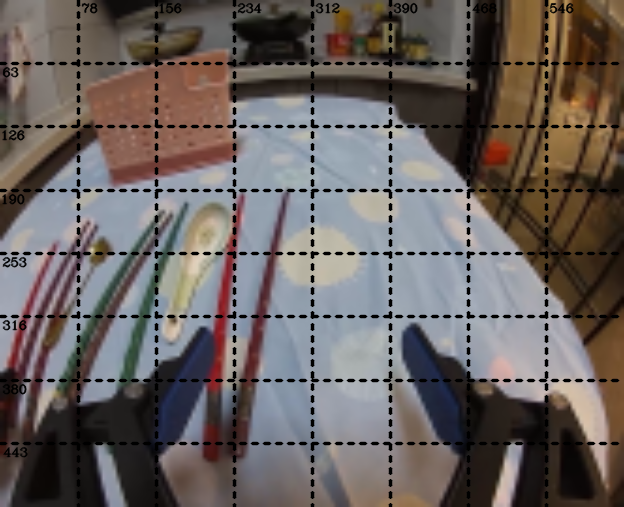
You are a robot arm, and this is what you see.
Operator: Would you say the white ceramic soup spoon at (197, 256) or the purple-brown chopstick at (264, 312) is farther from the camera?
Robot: The white ceramic soup spoon.
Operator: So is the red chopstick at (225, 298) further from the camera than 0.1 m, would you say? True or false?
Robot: True.
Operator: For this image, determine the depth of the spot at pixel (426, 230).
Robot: About 0.245 m.
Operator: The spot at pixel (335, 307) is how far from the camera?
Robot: About 0.185 m.
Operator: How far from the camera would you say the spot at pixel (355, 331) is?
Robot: About 0.171 m.
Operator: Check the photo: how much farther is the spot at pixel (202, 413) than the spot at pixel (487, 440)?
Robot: About 0.084 m.
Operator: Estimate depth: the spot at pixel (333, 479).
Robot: About 0.107 m.
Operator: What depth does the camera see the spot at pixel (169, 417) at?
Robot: About 0.065 m.
